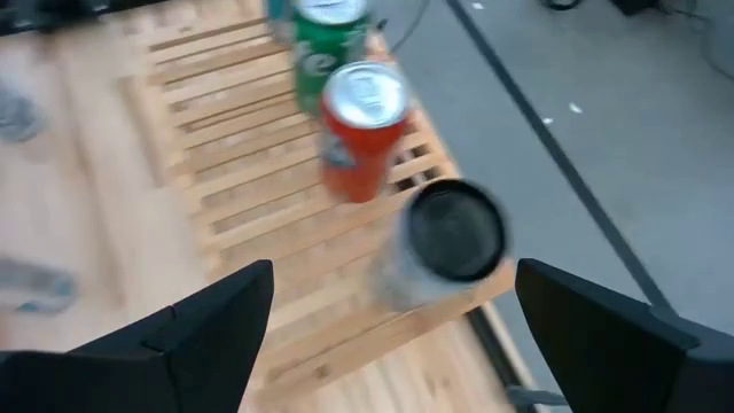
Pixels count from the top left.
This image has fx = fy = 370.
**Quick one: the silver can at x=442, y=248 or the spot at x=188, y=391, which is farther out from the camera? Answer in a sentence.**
The more distant is the silver can at x=442, y=248.

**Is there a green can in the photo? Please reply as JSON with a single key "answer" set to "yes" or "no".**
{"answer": "yes"}

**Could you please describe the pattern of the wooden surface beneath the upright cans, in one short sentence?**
It has parallel wooden slats with gaps between them.

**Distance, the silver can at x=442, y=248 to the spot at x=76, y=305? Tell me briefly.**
Around 0.478 m.

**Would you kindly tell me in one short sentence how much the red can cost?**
I can't tell the red can's price from the photo.

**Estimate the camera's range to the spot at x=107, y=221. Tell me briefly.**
Maybe 0.488 m.

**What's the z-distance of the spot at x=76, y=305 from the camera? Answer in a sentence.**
It's 0.448 m away.

